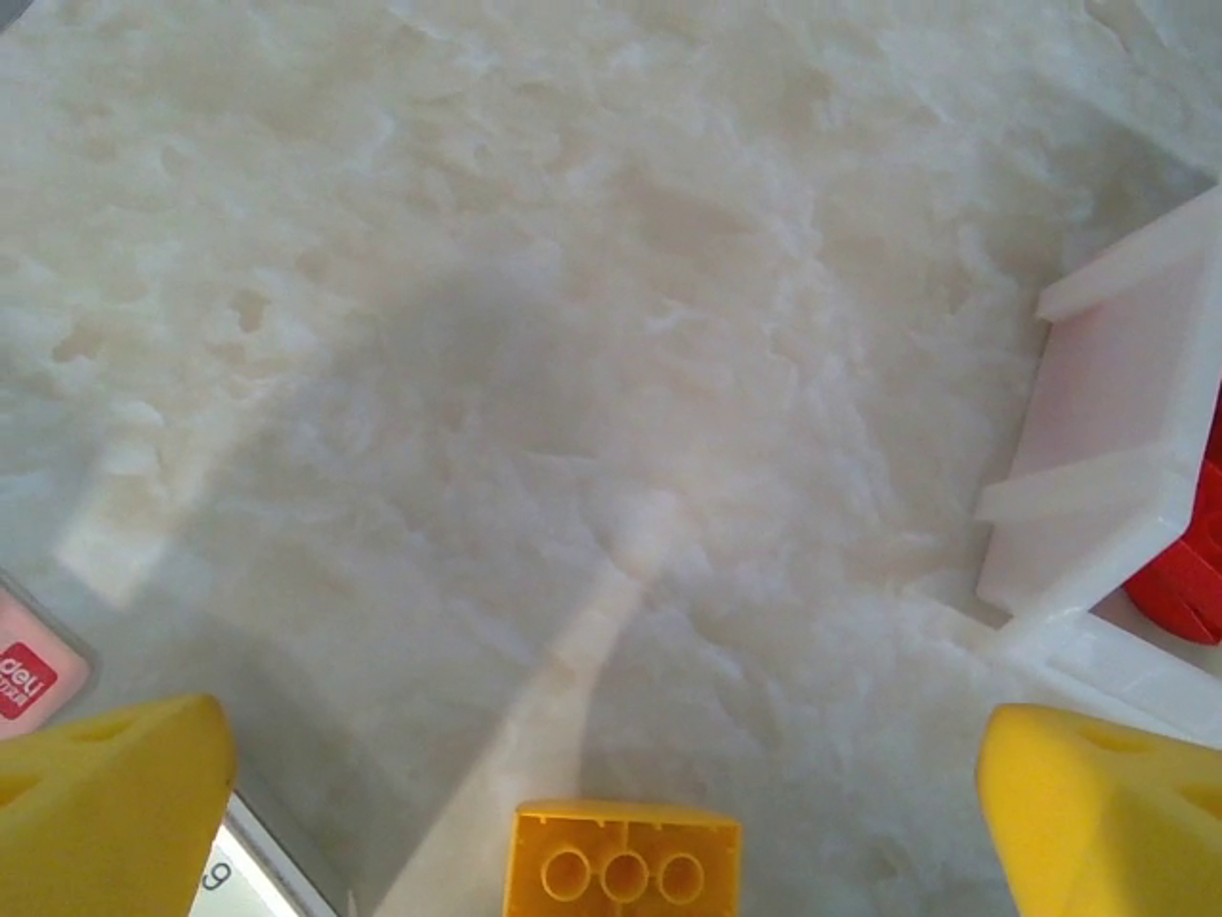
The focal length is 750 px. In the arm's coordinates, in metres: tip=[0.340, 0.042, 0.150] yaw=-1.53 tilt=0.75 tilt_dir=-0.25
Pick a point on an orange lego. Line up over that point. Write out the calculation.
Orange lego: at (587, 858)
Spot straight below the gripper: (481, 691)
Error right in the picture ≈ 0.028 m
Error up in the picture ≈ -0.042 m
Picture right, in the arm's axes = (cos(yaw), sin(yaw)) = (cos(-1.53), sin(-1.53)) = (0.041, -0.999)
Picture up, in the arm's axes = (-sin(yaw), cos(yaw)) = (0.999, 0.041)
Move = error right × picture right + error up × picture up = 0.028 × (0.041, -0.999) + (-0.042) × (0.999, 0.041) = (-0.041, -0.030) m
New position = tip + move = (0.340, 0.042) + (-0.041, -0.030) = (0.299, 0.012) m
Length of the move = √((-0.041)² + (-0.030)²) = 0.051 m
Lined up to begin with (within 0.02 m)? 0.051 ≥ 0.02, so no
